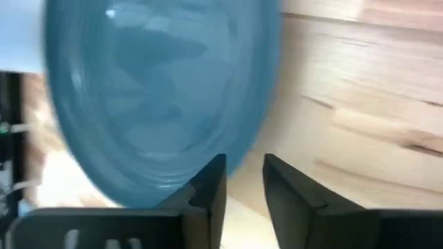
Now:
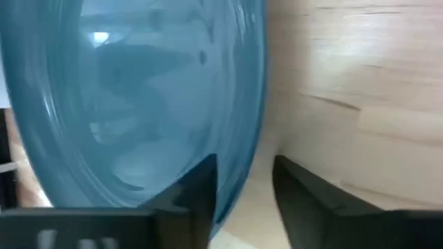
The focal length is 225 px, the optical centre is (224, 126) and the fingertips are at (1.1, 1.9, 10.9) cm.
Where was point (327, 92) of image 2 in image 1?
[312, 94]
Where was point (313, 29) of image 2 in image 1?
[309, 48]
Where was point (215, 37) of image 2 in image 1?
[237, 34]
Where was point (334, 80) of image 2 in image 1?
[319, 86]
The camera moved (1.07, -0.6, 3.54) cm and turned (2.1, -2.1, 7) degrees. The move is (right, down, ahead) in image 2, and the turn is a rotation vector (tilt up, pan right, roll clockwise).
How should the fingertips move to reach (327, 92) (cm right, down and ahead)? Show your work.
Same point in image 1: (312, 94)
Lens distortion: small
Corrected for the turn = (312, 94) rotated by (-2.1, 2.1, -7) degrees = (317, 91)
Parallax in x = 317 − 327 = -10 px
Pixels from centre = 317 − 224 = 93 px
Depth = (focal length × move right − pixels from centre × move ahead) ÷ parallax = (225 × 1.07 − 93 × 3.54) ÷ (-10) = (240.75 − 329.22) ÷ (-10) = -88.47 ÷ (-10) = 8.8 cm
Right of the camera = (x − centre x) × depth ÷ focal length = (327 − 224) × 8.8 ÷ 225 = 4.0 cm
Down from the camera = (y − centre y) × depth ÷ focal length = (92 − 126) × 8.8 ÷ 225 = -1.3 cm
Offset = (right, down, depth) − fingertips = (4.0, -1.3, 8.8) − (1.1, 1.9, 10.9) = (2.9, -3.2, -2.1) cm
Between the fingers? no
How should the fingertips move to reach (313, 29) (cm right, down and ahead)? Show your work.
Same point in image 1: (309, 48)
Lens distortion: small
Corrected for the turn = (309, 48) rotated by (-2.1, 2.1, -7) degrees = (308, 46)
Parallax in y = 46 − 29 = 17 px
Pixels from centre = 46 − 126 = -80 px
Depth = (focal length × move down − pixels from centre × move ahead) ÷ parallax = (225 × (-0.6) − (-80) × 3.54) ÷ 17 = (-135 − (-283.2)) ÷ 17 = 148.2 ÷ 17 = 8.7 cm
Right of the camera = (x − centre x) × depth ÷ focal length = (313 − 224) × 8.7 ÷ 225 = 3.4 cm
Down from the camera = (y − centre y) × depth ÷ focal length = (29 − 126) × 8.7 ÷ 225 = -3.8 cm
Offset = (right, down, depth) − fingertips = (3.4, -3.8, 8.7) − (1.1, 1.9, 10.9) = (2.3, -5.7, -2.2) cm
Between the fingers? no
